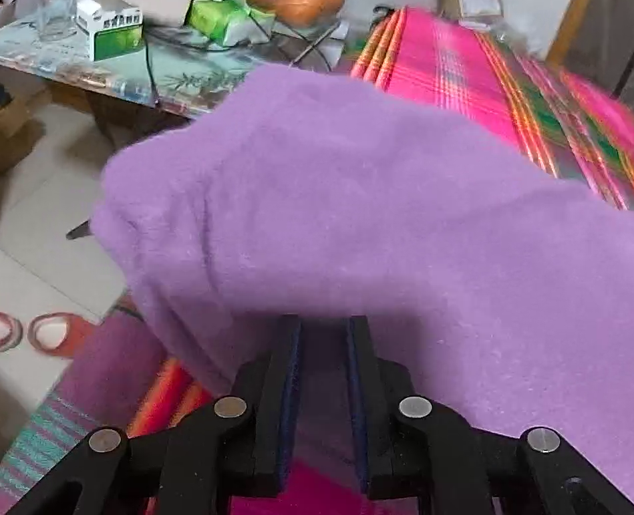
(1) Distance from camera: which is greater, pixel (73, 258) or pixel (467, 393)? Tell me briefly.
Solution: Pixel (73, 258), I'd say.
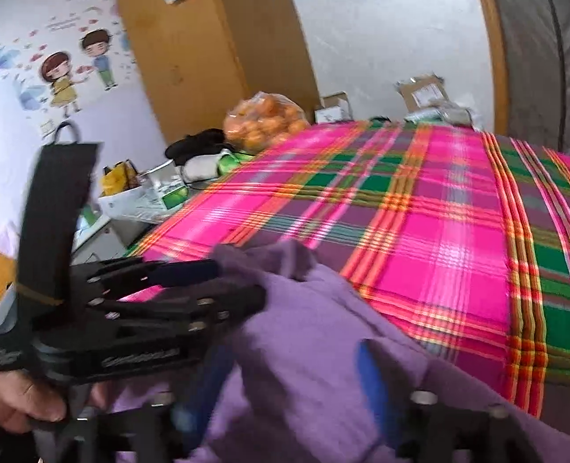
(2) Distance from camera: which is greater, pixel (252, 260) or pixel (171, 147)? Tell me briefly.
Solution: Pixel (171, 147), I'd say.
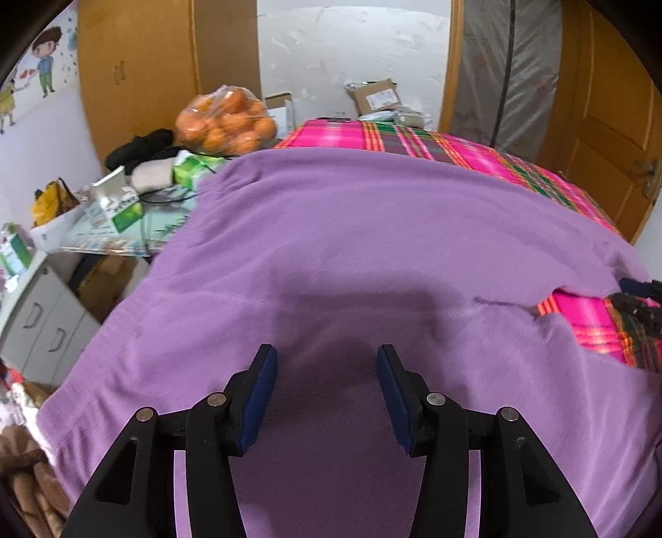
(3) Distance from camera: which is greater, pixel (320, 182) or pixel (266, 467)? Tell me briefly.
Solution: Pixel (320, 182), I'd say.
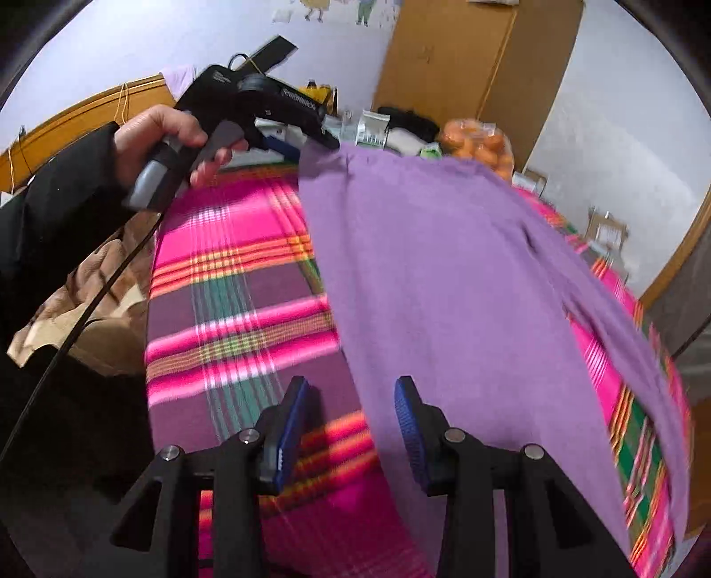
(4) Distance from camera: which is greater, pixel (286, 92) or pixel (205, 415)? Tell me briefly.
Solution: Pixel (286, 92), I'd say.
